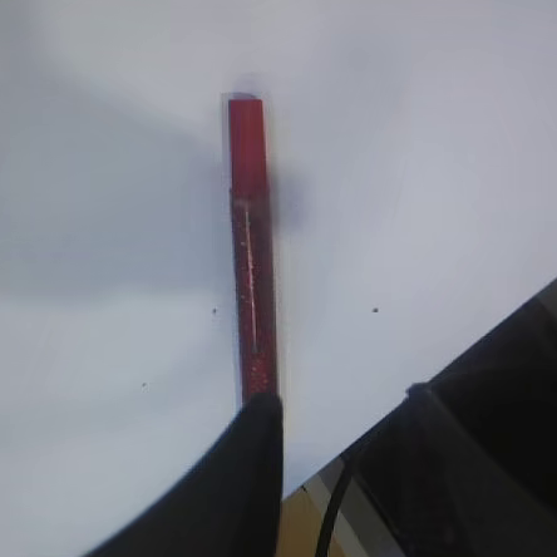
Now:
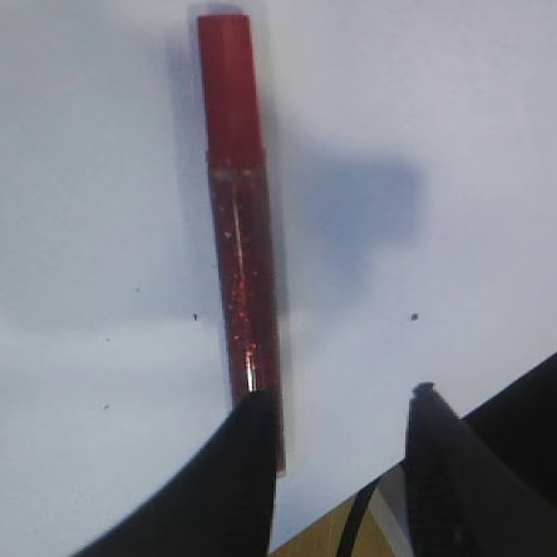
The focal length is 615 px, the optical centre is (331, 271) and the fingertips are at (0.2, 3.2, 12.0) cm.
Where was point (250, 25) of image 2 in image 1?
[262, 105]
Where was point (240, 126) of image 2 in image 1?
[254, 171]
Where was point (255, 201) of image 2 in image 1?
[262, 223]
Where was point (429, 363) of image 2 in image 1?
[389, 347]
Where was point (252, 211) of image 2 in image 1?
[260, 230]
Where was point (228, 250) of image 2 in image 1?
[242, 254]
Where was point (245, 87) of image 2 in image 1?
[258, 146]
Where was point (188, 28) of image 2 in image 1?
[221, 108]
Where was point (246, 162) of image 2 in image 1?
[257, 195]
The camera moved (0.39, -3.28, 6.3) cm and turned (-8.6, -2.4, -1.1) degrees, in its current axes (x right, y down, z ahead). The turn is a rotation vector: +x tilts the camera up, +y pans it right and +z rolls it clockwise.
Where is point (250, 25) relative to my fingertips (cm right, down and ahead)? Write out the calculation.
Same point in image 1: (262, 105)
Lens distortion: small
Without the rotation = (262, 105) rotated by (8.6, 2.4, 1.1) degrees = (289, 1)
Parallax in x = 289 - 250 = 39 px
Pixels from centre = 289 - 331 = -42 px
Depth = (focal length × move right - pixels from centre × move ahead) / parallax = (615 × 0.39 - (-42) × 6.3) / 39 = (239.85 - (-264.6)) / 39 = 504.45 / 39 = 12.9 cm
Right of the camera = (x - centre x) × depth / focal length = (250 - 331) × 12.9 / 615 = -1.7 cm
Down from the camera = (y - centre y) × depth / focal length = (25 - 271) × 12.9 / 615 = -5.2 cm
From the fingertips = (right, down, depth) - fingertips = (-1.7, -5.2, 12.9) - (0.2, 3.2, 12.0) = (-1.9, -8.4, 0.9) cm
If I closed now, would that point be between the fingertips? no
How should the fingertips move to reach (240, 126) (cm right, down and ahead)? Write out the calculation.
Same point in image 1: (254, 171)
Lens distortion: small
Without the rotation = (254, 171) rotated by (8.6, 2.4, 1.1) degrees = (281, 73)
Parallax in y = 73 - 126 = -53 px
Pixels from centre = 73 - 271 = -198 px
Depth = (focal length × move down - pixels from centre × move ahead) / parallax = (615 × (-3.28) - (-198) × 6.3) / (-53) = (-2017.2 - (-1247.4)) / (-53) = -769.8 / (-53) = 14.5 cm
Right of the camera = (x - centre x) × depth / focal length = (240 - 331) × 14.5 / 615 = -2.1 cm
Down from the camera = (y - centre y) × depth / focal length = (126 - 271) × 14.5 / 615 = -3.4 cm
From the fingertips = (right, down, depth) - fingertips = (-2.1, -3.4, 14.5) - (0.2, 3.2, 12.0) = (-2.3, -6.6, 2.5) cm
If I closed now, would that point be between the fingertips? no
